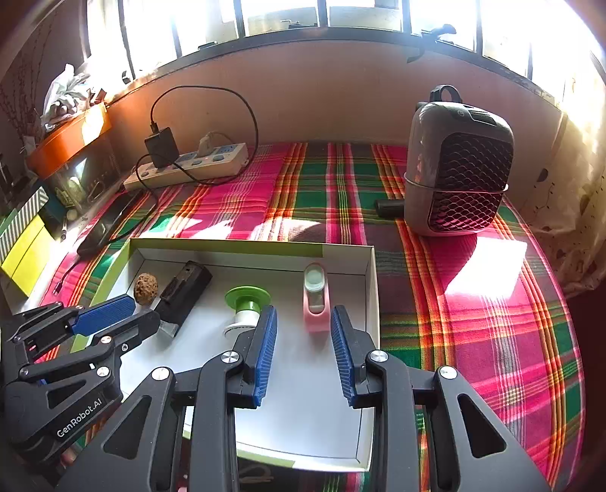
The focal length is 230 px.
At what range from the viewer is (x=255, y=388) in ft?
0.223

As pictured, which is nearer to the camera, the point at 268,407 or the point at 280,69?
the point at 268,407

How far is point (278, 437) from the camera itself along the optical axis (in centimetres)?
11.3

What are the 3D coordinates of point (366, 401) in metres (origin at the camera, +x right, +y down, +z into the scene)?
(0.022, 0.050, 0.065)

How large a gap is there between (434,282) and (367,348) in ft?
0.435

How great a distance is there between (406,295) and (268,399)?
132mm

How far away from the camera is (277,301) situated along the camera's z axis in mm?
181

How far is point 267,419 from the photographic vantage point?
0.121 m

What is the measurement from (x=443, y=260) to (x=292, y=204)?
0.177 metres

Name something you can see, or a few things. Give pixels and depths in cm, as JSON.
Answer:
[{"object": "pink clip", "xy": [316, 301], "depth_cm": 15.6}]

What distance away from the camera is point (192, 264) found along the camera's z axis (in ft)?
0.612

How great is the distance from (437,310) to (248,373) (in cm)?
15.4

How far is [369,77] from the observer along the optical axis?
291 millimetres

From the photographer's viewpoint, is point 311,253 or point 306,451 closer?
point 306,451

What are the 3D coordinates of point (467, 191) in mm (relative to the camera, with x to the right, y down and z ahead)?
(143, -53, 159)

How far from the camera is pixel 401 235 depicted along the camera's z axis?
0.220 meters

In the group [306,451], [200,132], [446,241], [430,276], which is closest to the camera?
[306,451]

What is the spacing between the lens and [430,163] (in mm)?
155
